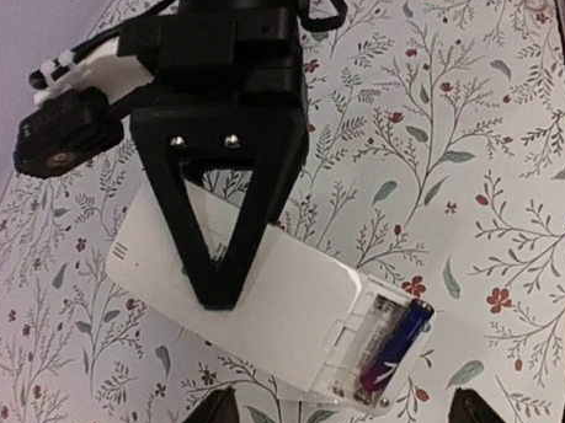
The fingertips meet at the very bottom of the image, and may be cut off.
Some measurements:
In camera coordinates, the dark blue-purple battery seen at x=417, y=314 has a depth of 0.16 metres.
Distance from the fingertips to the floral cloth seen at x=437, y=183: 0.26 metres.
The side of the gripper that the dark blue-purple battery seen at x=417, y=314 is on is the right.
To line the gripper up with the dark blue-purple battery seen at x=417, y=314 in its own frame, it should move 0.03 metres to the right and 0.02 metres down.
